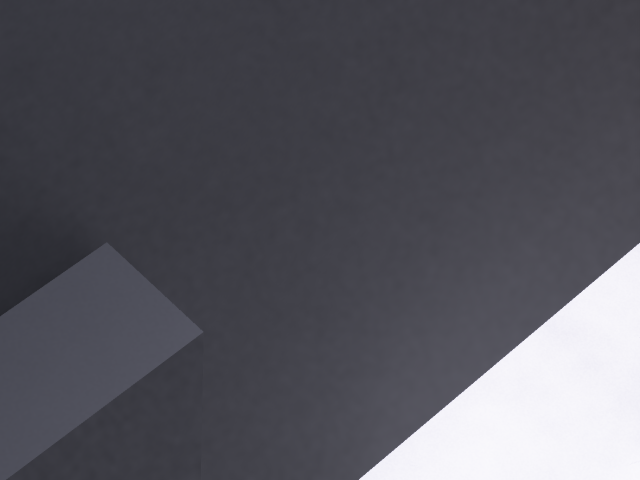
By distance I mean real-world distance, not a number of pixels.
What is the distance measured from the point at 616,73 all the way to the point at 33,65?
0.713ft

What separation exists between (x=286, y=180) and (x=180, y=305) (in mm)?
32

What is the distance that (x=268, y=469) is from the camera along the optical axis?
443mm

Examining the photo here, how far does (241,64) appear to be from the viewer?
0.307 meters

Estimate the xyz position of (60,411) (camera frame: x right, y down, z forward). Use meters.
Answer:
(-0.042, 0.028, 0.288)

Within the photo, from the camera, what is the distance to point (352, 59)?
33.7cm

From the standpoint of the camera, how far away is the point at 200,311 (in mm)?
357

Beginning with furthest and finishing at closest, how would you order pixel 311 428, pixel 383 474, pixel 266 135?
pixel 383 474 → pixel 311 428 → pixel 266 135

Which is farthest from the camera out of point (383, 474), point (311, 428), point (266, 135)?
point (383, 474)

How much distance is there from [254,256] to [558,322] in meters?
0.304

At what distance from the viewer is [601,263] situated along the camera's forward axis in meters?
0.541

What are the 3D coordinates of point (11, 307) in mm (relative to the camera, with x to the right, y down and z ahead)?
(-52, 11, 303)

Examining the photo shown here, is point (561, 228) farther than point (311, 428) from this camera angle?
Yes

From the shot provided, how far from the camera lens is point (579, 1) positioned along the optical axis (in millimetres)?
399

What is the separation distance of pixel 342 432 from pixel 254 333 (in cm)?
9.0

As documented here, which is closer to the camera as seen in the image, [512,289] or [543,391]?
[512,289]

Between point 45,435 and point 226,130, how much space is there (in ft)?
0.217

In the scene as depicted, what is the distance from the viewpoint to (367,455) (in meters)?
0.493

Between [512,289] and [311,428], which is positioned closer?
[311,428]

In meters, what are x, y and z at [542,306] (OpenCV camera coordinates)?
(0.065, 0.020, 0.525)

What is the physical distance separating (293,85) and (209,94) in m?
0.025

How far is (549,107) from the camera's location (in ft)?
1.401

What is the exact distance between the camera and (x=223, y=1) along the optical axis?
290 millimetres
